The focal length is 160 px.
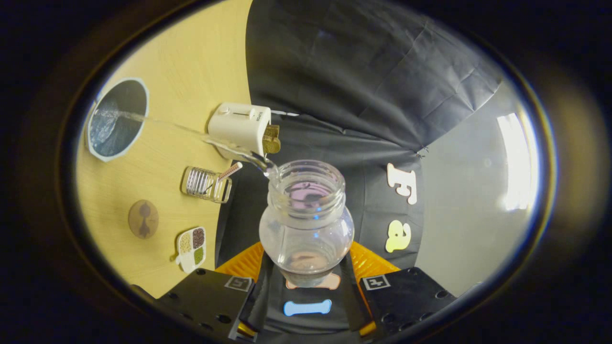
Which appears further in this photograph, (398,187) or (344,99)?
(398,187)

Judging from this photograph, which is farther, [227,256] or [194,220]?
[227,256]

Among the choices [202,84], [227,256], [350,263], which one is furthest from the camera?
[227,256]

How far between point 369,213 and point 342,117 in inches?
27.51

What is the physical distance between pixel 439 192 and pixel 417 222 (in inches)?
17.42

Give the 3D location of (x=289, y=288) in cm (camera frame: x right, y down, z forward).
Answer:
(-9.7, 63.2, 58.6)

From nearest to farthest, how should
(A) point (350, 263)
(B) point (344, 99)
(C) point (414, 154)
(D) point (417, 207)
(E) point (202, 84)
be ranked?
(A) point (350, 263), (E) point (202, 84), (B) point (344, 99), (D) point (417, 207), (C) point (414, 154)

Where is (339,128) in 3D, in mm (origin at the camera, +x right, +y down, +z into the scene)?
(203, -391, 1014)

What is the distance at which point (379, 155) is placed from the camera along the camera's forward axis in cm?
102.0

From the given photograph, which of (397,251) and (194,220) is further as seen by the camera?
(397,251)

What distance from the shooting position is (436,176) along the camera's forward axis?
1.07 meters

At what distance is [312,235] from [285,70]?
33.20 inches

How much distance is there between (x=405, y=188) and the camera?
0.97 m

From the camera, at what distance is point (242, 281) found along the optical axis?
6.3cm

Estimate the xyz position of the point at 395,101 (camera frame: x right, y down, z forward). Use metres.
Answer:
(0.499, -0.512, 0.712)

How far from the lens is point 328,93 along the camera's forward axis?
0.75m

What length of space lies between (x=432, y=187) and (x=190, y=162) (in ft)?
5.19

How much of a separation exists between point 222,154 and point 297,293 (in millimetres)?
814

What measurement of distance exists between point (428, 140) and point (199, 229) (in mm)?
1555

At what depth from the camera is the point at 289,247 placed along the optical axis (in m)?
0.09

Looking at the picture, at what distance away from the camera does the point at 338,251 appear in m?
0.09

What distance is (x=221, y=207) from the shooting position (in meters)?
0.67

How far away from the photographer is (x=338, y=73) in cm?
59.3
